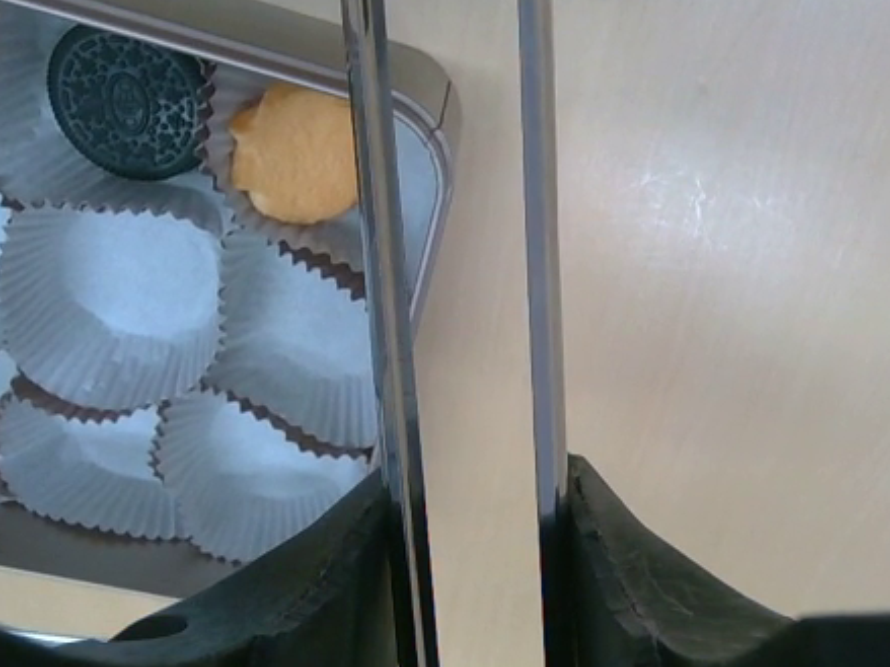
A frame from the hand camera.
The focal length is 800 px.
Of the two objects the orange cookie at pixel (294, 144) and the paper cup at pixel (110, 294), which is at the greater distance from the gripper's fingertips? the paper cup
Tell me which way the black cookie at pixel (124, 94) should move sideways to be centred in the frame. right
